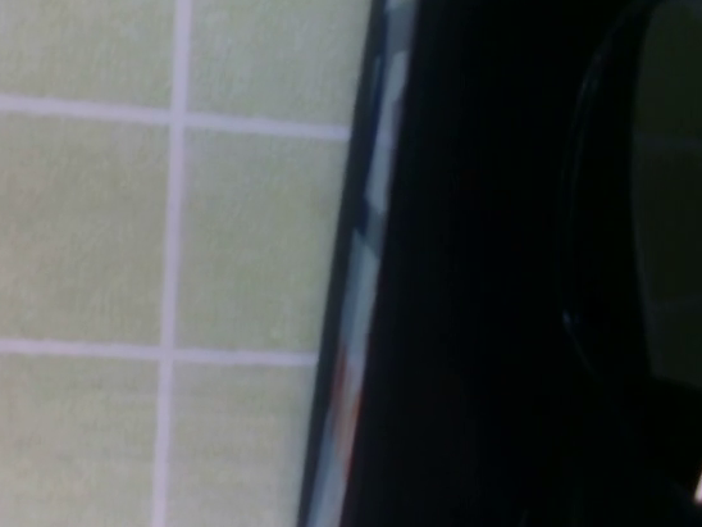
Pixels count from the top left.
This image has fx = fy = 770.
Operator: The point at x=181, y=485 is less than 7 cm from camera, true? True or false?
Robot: False
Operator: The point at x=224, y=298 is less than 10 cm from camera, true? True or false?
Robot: False
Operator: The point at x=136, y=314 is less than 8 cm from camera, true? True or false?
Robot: False
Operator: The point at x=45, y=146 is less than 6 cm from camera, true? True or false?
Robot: False
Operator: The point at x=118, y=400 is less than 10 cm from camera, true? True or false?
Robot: False
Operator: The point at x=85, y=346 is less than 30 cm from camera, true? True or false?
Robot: True
